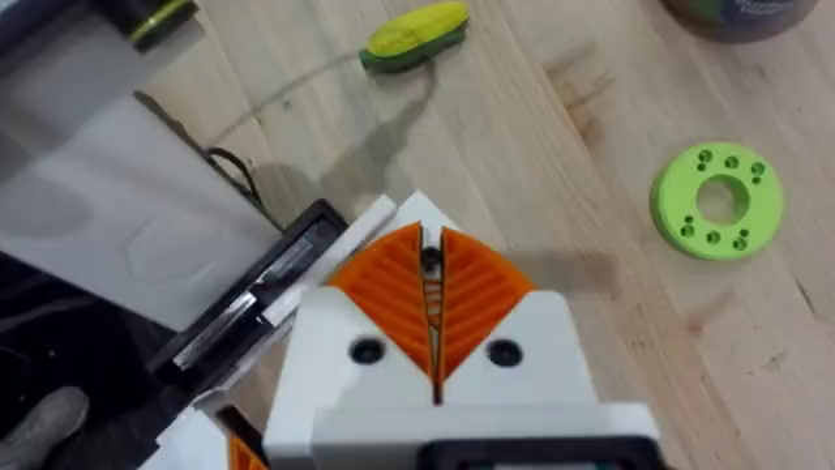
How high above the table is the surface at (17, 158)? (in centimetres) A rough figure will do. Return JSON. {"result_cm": 27}
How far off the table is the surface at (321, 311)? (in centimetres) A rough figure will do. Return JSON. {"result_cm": 28}
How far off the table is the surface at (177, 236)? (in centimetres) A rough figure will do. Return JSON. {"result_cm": 22}
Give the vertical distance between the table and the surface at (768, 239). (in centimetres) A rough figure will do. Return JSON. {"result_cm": 2}
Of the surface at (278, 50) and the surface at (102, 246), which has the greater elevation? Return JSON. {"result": "surface at (102, 246)"}
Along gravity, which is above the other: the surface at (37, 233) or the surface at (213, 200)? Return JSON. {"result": "surface at (37, 233)"}
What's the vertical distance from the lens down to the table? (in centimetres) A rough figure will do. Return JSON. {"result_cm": 38}
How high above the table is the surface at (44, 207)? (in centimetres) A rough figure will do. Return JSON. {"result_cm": 26}
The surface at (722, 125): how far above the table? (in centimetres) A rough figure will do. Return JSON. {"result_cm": 0}
